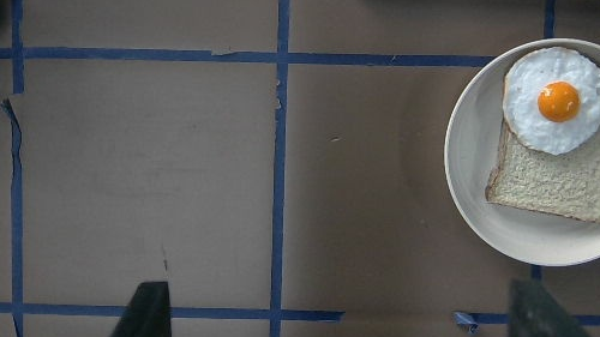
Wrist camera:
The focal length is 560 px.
<question>Looking at this frame, should the TCP go left to align with the bread? Write 1 for yes and 0 for no.</question>
<answer>0</answer>
<question>The bread — how far ahead of the fingertips along the approach axis in centimetres? Digits only.</question>
<answer>32.8</answer>
